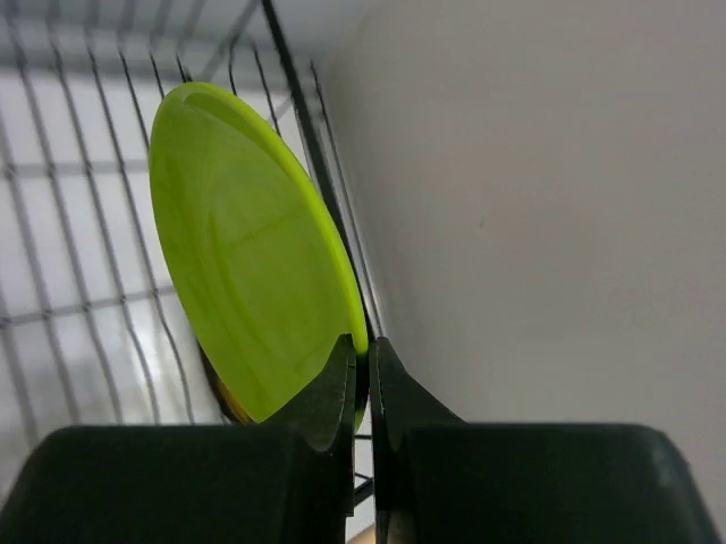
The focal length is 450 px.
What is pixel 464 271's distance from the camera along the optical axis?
1.567ft

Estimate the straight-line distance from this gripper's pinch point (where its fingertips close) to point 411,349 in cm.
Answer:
43.0

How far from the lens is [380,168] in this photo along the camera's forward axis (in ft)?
1.77

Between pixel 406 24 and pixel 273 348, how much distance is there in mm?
406

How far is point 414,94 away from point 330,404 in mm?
449

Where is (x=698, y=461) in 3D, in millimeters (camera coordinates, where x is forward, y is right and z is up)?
(345, 255, -144)

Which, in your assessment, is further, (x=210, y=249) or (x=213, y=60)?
(x=213, y=60)

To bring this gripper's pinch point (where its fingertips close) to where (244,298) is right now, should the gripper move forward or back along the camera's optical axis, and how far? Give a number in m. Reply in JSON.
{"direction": "forward", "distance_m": 0.050}

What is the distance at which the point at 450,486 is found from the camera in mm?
31

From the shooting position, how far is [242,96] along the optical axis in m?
0.47

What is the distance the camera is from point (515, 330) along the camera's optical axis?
44.5cm

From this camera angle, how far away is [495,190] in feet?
1.41

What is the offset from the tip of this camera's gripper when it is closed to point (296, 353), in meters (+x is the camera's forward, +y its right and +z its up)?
(0.034, -0.028, -0.009)

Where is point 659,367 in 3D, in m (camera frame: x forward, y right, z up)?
(0.350, 0.229, -0.072)

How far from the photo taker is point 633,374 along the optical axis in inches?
14.44

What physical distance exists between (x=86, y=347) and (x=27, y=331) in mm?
41

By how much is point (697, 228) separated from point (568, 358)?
153mm

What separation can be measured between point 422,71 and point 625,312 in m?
0.30

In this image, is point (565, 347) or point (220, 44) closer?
point (565, 347)

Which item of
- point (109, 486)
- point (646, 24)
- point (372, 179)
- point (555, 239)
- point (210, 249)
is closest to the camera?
point (109, 486)

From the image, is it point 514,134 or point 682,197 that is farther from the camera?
point 514,134

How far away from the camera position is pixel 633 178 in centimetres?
33.5

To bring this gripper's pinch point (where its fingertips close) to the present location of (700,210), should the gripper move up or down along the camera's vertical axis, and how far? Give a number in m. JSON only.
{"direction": "up", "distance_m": 0.069}

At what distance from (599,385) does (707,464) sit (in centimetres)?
9.1

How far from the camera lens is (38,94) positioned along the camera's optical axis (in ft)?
1.18

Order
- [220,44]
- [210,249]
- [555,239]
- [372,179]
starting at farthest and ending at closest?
[372,179]
[220,44]
[555,239]
[210,249]

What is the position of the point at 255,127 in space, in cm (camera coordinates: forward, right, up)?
(13.3, -3.5, 4.5)
